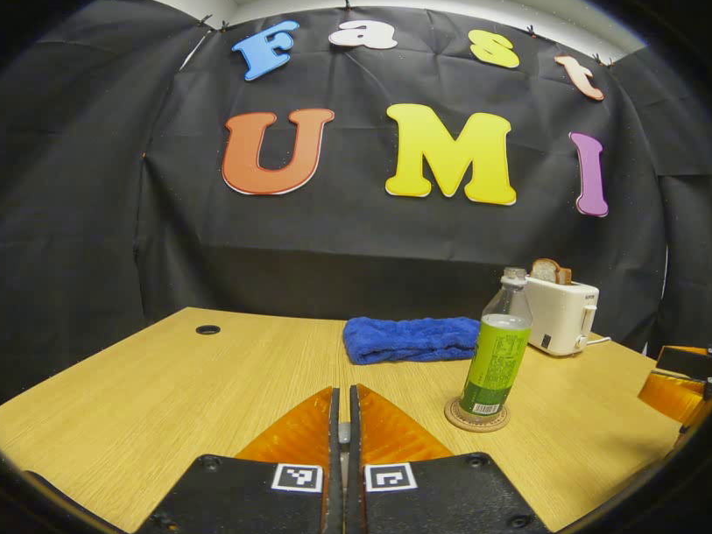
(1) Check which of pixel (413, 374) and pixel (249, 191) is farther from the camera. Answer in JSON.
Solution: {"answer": "pixel (249, 191)"}
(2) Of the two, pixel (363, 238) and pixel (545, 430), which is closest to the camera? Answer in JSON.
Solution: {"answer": "pixel (545, 430)"}
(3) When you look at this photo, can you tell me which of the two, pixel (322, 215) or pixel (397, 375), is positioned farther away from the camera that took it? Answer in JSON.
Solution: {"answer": "pixel (322, 215)"}
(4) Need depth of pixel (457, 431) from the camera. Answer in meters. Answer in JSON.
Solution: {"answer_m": 0.260}
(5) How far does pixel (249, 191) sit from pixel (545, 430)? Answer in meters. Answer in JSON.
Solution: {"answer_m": 0.801}
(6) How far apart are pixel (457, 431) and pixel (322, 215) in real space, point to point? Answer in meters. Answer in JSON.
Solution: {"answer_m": 0.563}
